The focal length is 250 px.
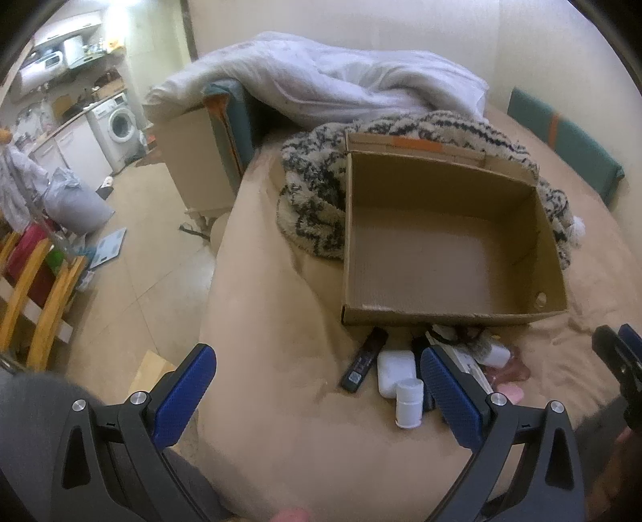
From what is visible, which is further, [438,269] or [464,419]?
[438,269]

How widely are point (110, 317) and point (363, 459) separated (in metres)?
1.179

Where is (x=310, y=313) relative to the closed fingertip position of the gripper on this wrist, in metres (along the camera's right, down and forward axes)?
(-0.010, 0.015, 0.168)

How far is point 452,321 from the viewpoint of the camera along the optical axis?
0.229 metres

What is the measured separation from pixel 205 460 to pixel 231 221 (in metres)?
0.384

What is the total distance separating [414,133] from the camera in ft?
1.404

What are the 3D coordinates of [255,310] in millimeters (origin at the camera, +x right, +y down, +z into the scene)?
(-80, 48, 307)

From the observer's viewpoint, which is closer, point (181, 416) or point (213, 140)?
point (181, 416)

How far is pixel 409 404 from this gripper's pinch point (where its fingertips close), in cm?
14.0

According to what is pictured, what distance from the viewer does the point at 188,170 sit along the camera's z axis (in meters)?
0.791

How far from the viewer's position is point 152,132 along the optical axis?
25.30 inches

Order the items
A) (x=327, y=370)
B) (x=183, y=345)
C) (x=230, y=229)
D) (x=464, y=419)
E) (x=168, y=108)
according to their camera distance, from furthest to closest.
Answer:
(x=183, y=345), (x=168, y=108), (x=230, y=229), (x=327, y=370), (x=464, y=419)

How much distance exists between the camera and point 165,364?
22.61 inches

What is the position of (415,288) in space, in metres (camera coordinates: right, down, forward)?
(0.127, 0.021, 0.307)

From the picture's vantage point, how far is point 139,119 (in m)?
1.851

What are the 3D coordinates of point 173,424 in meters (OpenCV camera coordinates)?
(-0.051, 0.054, 0.064)

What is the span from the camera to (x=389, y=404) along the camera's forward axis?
230 millimetres

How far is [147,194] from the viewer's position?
140.2 centimetres

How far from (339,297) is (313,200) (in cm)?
13.6

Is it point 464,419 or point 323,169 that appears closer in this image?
point 464,419

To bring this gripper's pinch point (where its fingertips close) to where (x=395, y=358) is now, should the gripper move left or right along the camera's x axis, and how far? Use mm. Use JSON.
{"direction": "right", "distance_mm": 83}

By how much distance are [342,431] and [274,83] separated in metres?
0.627

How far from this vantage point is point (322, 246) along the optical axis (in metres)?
0.340

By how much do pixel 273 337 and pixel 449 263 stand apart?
25.7cm

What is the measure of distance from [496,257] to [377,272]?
0.199 metres

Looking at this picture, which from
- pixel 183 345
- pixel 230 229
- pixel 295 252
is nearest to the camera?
pixel 295 252

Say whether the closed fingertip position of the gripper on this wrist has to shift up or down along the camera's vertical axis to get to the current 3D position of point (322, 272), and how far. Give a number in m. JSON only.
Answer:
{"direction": "up", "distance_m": 0.035}
